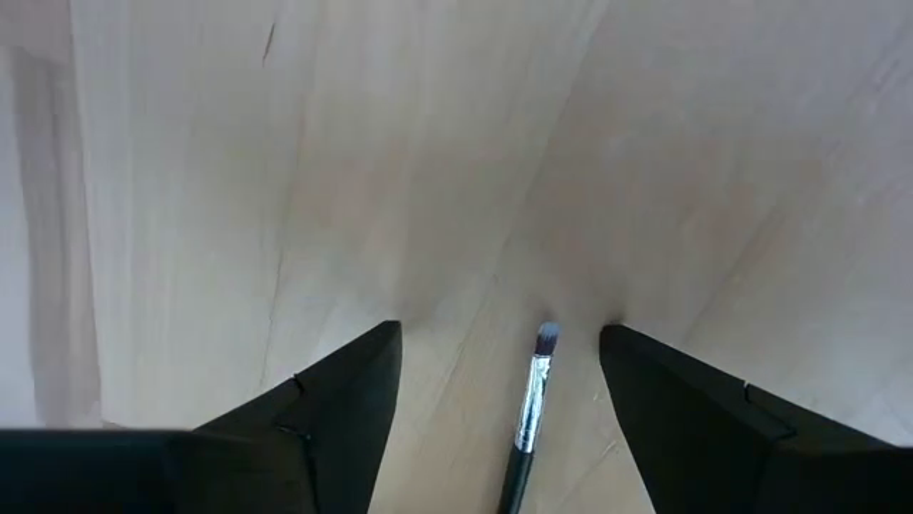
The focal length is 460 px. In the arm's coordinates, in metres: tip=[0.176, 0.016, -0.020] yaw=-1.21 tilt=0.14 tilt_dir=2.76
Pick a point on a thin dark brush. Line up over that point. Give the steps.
Thin dark brush: at (531, 407)
Spot straight below the gripper: (503, 342)
Offset right in the image ~ 0.008 m
Offset up in the image ~ -0.017 m
Image right, in the arm's axes = (cos(yaw), sin(yaw)) = (cos(-1.21), sin(-1.21)) = (0.353, -0.936)
Image up, in the arm's axes = (-sin(yaw), cos(yaw)) = (0.936, 0.353)
Move = offset right * image right + offset up * image up = 0.008 * (0.353, -0.936) + (-0.017) * (0.936, 0.353) = (-0.013, -0.013) m
Target = tip + move = (0.176, 0.016) + (-0.013, -0.013) = (0.163, 0.003) m
Length of the move = sqrt((-0.013)**2 + (-0.013)**2) = 0.018 m
Already lined up (within 0.02 m)? 0.018 < 0.02, so yes
